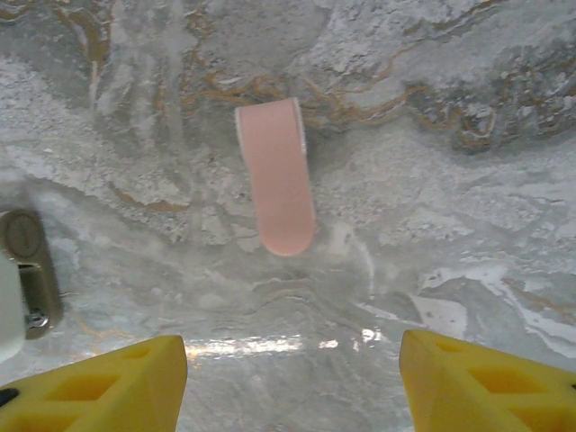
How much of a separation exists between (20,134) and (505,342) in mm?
269

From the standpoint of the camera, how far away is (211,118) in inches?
6.59

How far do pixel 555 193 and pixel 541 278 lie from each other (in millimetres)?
45

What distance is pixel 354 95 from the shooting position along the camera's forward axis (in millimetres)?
167

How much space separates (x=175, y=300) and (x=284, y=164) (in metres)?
0.097

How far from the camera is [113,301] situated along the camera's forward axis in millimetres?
181

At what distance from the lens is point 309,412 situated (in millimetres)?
193

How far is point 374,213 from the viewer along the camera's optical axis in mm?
176

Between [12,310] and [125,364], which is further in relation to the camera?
[12,310]

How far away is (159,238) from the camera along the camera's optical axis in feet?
0.579

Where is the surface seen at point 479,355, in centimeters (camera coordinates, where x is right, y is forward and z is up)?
(4.0, 7.4, -3.0)

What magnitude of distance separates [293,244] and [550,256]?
0.141 m

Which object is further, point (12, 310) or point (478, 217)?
point (478, 217)

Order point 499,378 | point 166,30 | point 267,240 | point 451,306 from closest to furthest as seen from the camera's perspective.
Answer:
point 499,378 < point 267,240 < point 166,30 < point 451,306

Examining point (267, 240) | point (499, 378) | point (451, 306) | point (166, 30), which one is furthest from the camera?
point (451, 306)

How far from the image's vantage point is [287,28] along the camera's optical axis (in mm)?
162

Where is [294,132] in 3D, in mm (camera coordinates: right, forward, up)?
(2, 137, 33)

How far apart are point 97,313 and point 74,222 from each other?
49mm

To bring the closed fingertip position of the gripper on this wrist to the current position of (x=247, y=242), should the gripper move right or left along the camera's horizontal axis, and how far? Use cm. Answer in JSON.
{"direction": "left", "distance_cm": 2.2}

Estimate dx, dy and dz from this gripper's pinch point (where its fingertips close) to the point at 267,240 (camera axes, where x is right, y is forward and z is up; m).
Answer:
(-0.009, 0.042, 0.026)

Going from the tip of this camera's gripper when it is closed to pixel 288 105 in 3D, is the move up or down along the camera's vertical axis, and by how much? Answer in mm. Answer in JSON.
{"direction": "up", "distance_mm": 80}

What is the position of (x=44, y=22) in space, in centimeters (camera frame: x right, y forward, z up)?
(-11.2, 16.0, 8.9)

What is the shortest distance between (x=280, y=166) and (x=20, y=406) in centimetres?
10.2

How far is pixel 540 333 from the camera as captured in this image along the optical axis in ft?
0.613

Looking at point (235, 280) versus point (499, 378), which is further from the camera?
point (235, 280)

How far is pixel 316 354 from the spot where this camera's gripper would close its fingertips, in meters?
0.102

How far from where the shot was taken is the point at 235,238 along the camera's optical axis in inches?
6.96
